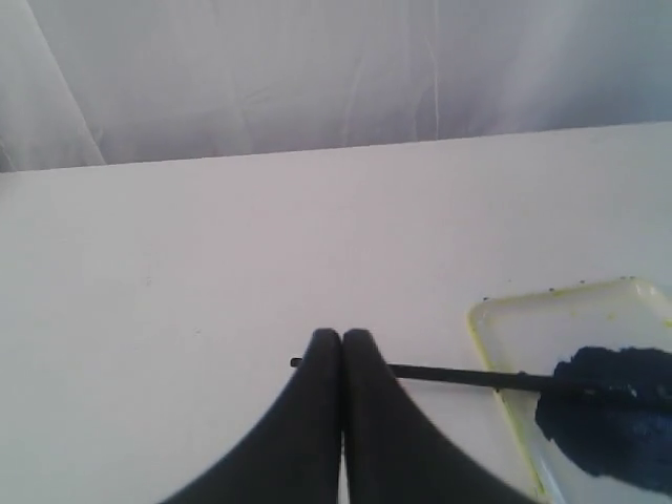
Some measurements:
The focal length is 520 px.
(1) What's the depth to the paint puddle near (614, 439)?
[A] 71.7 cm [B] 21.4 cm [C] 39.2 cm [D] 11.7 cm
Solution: [C]
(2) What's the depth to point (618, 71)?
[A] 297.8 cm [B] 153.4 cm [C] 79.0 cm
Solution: [C]
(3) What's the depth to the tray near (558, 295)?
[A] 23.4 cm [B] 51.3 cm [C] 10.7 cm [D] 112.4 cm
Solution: [B]
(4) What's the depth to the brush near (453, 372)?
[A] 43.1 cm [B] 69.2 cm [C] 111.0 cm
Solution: [A]
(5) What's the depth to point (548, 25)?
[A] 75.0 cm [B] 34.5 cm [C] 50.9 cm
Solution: [A]
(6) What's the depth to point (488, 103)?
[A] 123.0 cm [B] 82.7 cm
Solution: [B]
